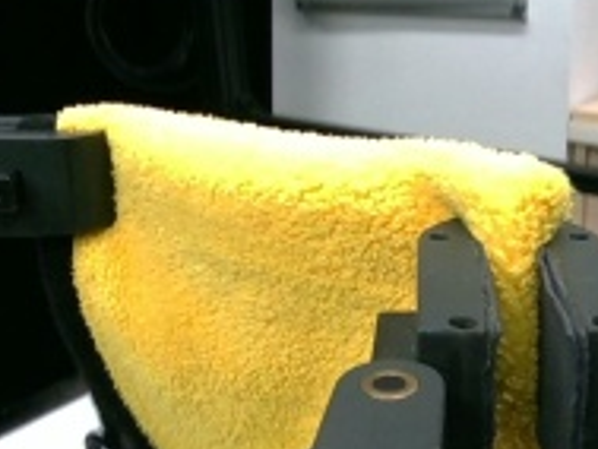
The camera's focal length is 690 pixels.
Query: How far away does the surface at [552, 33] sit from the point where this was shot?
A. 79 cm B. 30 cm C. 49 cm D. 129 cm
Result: D
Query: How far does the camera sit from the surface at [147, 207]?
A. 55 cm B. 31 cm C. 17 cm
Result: C
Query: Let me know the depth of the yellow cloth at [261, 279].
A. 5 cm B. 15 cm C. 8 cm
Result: B
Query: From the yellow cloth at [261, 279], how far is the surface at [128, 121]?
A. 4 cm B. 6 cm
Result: B
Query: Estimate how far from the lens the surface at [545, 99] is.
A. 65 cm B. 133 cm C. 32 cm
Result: B
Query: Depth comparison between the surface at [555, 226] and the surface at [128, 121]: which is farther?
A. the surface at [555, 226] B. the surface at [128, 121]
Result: B
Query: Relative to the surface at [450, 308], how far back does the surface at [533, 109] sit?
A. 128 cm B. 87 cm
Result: A
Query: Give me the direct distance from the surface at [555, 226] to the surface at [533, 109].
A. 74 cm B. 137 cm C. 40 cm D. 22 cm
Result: B
